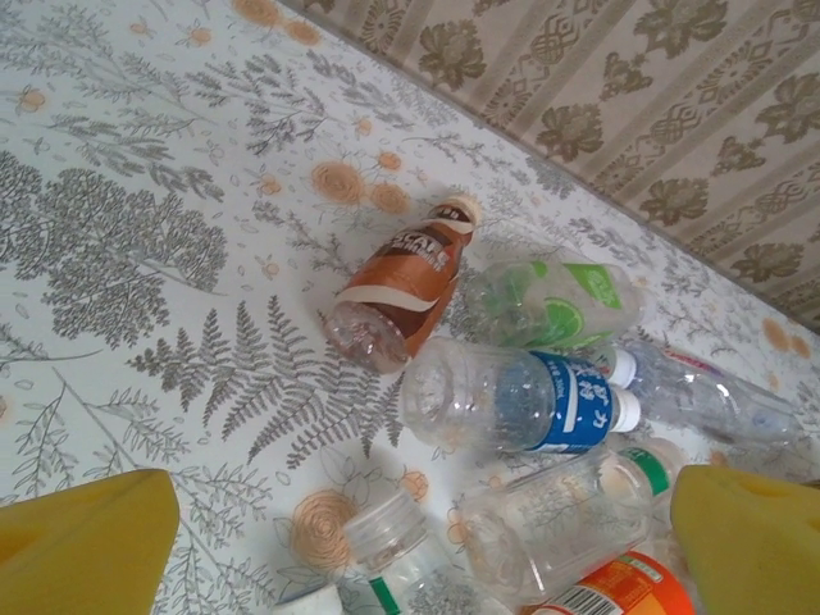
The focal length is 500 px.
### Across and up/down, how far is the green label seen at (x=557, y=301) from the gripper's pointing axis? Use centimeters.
right by 9.4cm; down by 7.1cm

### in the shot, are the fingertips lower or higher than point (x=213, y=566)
higher

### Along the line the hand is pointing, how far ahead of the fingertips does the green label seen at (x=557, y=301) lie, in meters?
0.235m

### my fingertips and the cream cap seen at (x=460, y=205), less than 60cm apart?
yes

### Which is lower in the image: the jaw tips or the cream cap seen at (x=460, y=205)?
the jaw tips

